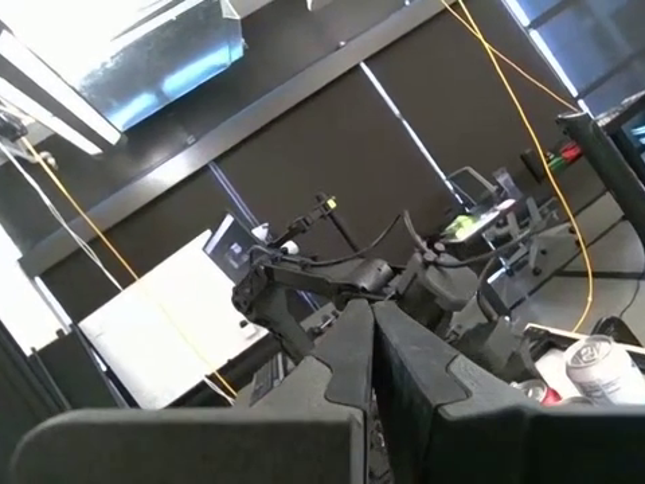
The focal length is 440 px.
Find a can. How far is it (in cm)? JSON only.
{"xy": [604, 374], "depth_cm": 45.8}
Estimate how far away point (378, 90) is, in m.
3.422
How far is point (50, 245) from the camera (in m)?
3.218
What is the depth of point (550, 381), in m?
0.705
